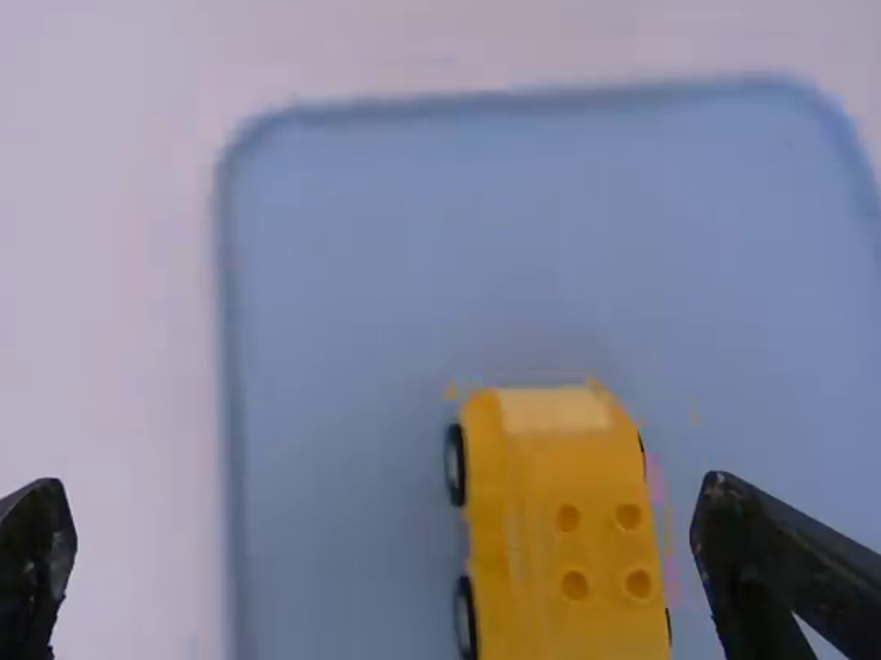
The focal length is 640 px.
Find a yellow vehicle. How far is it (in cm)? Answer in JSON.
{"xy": [560, 582], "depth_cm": 16.0}
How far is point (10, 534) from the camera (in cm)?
8.0
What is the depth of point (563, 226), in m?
0.26
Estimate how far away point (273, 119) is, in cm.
26.8
